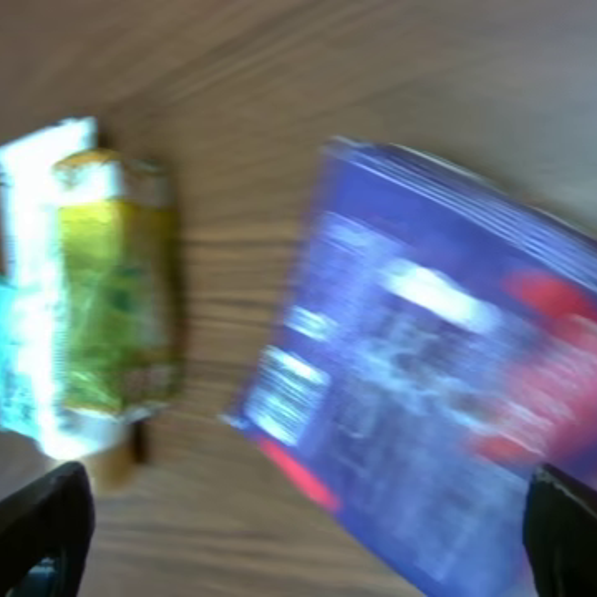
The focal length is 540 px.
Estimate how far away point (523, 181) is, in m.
0.20
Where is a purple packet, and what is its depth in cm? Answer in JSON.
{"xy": [481, 354], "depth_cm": 15.7}
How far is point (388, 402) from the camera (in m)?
0.17
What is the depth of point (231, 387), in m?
0.29
